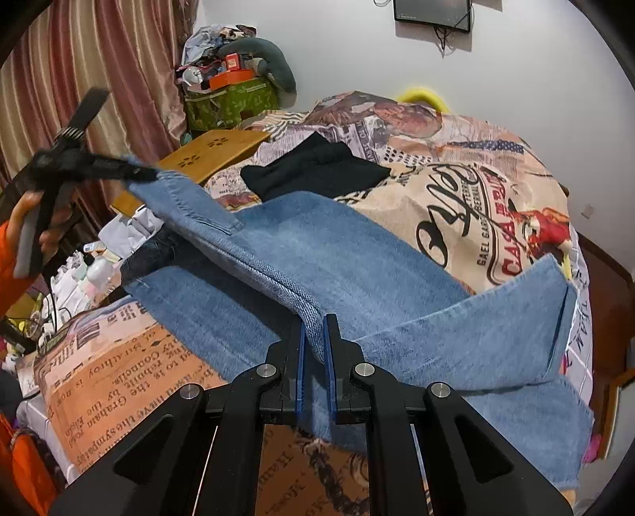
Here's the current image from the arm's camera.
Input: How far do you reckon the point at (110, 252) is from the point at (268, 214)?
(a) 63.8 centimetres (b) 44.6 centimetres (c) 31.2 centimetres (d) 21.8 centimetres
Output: a
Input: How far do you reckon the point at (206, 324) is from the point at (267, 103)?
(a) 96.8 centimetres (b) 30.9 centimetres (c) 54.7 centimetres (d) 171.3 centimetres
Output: d
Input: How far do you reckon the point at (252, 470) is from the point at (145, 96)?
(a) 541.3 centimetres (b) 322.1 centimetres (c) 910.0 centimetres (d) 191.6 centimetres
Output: d
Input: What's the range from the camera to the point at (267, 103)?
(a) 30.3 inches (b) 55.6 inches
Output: b
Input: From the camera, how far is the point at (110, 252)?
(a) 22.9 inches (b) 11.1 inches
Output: a
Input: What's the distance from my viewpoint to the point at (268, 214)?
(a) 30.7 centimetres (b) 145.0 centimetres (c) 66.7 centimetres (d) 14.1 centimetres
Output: a
